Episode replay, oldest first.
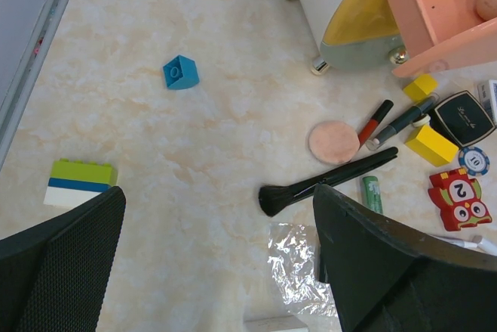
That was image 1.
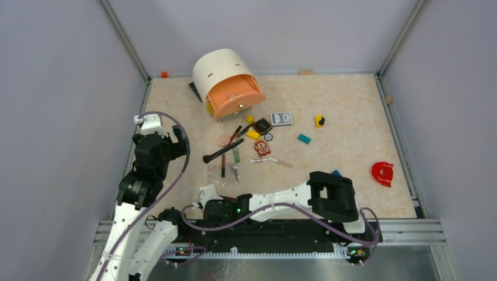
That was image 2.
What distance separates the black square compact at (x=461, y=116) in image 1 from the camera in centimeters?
41.5
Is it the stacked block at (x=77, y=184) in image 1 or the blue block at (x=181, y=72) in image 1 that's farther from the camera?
blue block
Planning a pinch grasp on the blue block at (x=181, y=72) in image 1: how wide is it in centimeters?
4.3
